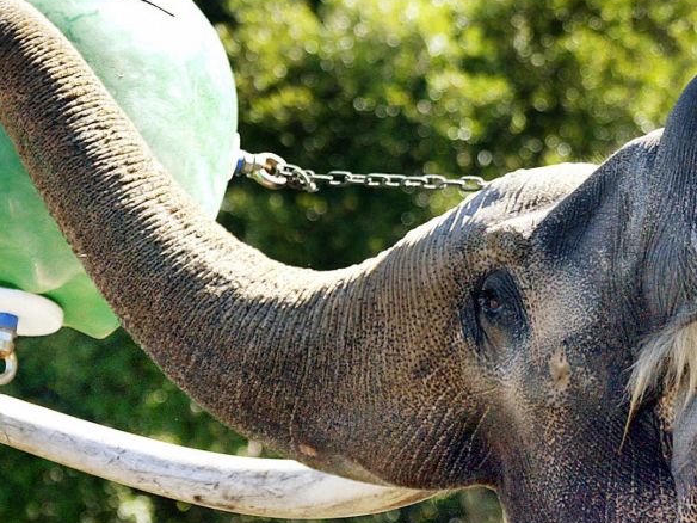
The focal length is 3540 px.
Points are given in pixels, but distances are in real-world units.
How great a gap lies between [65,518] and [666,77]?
20.8 feet

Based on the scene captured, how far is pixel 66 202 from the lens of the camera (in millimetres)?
5614

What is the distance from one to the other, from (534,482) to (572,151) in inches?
670

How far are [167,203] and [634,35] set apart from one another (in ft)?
56.9

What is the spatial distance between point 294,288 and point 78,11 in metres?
0.88

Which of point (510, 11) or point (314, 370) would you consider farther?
point (510, 11)

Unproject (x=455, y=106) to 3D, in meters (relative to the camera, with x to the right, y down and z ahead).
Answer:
(0.66, -0.95, 21.84)

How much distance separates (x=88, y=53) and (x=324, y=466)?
1.00 metres

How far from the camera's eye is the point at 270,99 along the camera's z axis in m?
22.9

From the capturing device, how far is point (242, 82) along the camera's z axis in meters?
23.6

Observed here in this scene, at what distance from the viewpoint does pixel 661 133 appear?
4.92 m

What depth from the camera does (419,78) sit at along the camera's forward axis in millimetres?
22460

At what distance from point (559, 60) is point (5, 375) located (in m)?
16.8

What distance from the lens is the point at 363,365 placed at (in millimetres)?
5390

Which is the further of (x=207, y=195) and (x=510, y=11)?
(x=510, y=11)

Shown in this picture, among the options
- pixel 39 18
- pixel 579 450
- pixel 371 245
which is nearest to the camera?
pixel 579 450

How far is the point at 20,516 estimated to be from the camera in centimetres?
2581

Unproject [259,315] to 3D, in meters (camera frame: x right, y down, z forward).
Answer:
(-0.14, 0.08, 5.45)

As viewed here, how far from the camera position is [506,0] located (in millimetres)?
22987

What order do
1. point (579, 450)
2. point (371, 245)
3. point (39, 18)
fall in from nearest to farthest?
point (579, 450) < point (39, 18) < point (371, 245)

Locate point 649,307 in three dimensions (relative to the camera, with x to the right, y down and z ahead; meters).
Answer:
(0.40, 0.06, 4.74)

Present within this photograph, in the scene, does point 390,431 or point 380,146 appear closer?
point 390,431

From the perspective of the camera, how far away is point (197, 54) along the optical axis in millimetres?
6503
